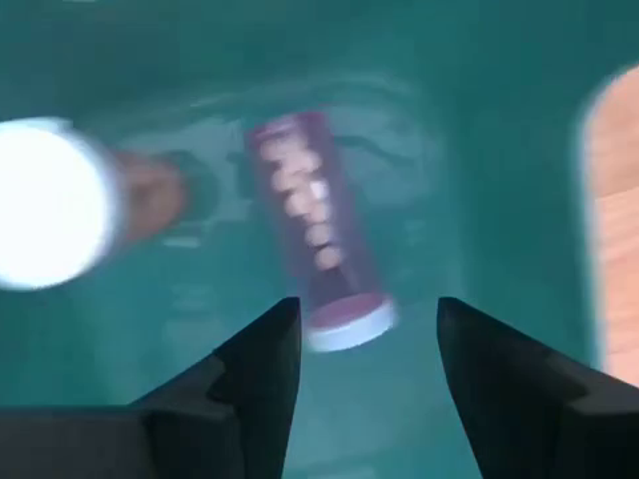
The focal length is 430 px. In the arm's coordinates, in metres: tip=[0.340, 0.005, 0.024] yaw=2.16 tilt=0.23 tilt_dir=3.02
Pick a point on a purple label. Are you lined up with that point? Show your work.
Purple label: pixel (317, 240)
Going straight down, the gripper lands at: (348, 285)
Gap right in the picture ≈ -0.011 m
Gap up in the picture ≈ 0.016 m
Picture right, in the arm's axes = (cos(yaw), sin(yaw)) = (cos(2.16), sin(2.16)) = (-0.556, 0.831)
Picture up, in the arm's axes = (-sin(yaw), cos(yaw)) = (-0.831, -0.556)
Move = gap right · picture right + gap up · picture up = -0.011 · (-0.556, 0.831) + 0.016 · (-0.831, -0.556) = (-0.007, -0.018) m
New position = tip + move = (0.340, 0.005) + (-0.007, -0.018) = (0.333, -0.013) m
Distance to move = √((-0.007)² + (-0.018)²) = 0.019 m
Lined up (within 0.02 m)? 0.019 < 0.02, so yes
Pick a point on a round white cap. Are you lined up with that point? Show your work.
Round white cap: pixel (20, 204)
Going straight down, the gripper lands at: (348, 285)
Gap right in the picture ≈ -0.064 m
Gap up in the picture ≈ 0.032 m
Picture right, in the arm's axes = (cos(yaw), sin(yaw)) = (cos(2.16), sin(2.16)) = (-0.556, 0.831)
Picture up, in the arm's axes = (-sin(yaw), cos(yaw)) = (-0.831, -0.556)
Move = gap right · picture right + gap up · picture up = -0.064 · (-0.556, 0.831) + 0.032 · (-0.831, -0.556) = (0.009, -0.071) m
New position = tip + move = (0.340, 0.005) + (0.009, -0.071) = (0.349, -0.066) m
Distance to move = √(0.009² + (-0.071)²) = 0.072 m
Lined up (within 0.02 m)? 0.072 ≥ 0.02, so no
